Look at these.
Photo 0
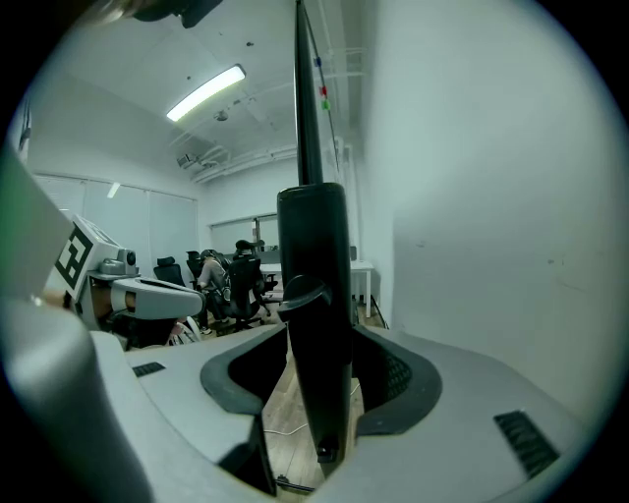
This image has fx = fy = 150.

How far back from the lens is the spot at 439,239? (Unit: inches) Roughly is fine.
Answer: Approximately 24 inches.
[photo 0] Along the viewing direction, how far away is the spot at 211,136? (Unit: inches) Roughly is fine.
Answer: Approximately 93 inches.
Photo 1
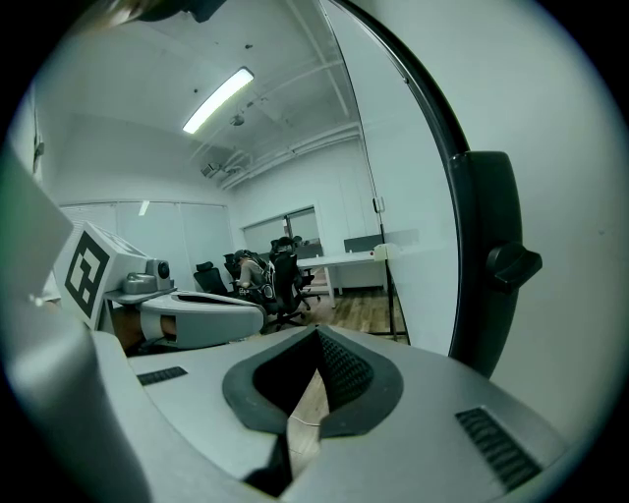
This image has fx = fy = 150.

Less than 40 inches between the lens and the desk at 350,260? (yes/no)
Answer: No.
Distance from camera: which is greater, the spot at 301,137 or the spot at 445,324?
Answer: The spot at 301,137.
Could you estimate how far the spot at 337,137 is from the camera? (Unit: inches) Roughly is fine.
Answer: Approximately 89 inches.
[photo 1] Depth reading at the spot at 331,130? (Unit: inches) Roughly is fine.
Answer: Approximately 86 inches.
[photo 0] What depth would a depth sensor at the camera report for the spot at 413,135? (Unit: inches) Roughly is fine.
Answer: Approximately 27 inches.
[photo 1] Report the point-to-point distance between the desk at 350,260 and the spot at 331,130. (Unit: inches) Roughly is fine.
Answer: Approximately 89 inches.
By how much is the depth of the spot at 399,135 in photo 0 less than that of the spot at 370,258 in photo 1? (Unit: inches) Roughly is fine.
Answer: 43 inches.
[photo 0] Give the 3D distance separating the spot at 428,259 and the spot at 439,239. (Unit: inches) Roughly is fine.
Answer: Approximately 7 inches.
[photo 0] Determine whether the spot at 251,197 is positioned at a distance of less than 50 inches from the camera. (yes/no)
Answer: No.
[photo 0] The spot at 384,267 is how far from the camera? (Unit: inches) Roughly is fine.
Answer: Approximately 69 inches.
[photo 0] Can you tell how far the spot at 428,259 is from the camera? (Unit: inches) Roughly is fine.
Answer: Approximately 29 inches.
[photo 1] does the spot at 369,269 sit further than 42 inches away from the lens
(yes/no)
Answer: Yes.
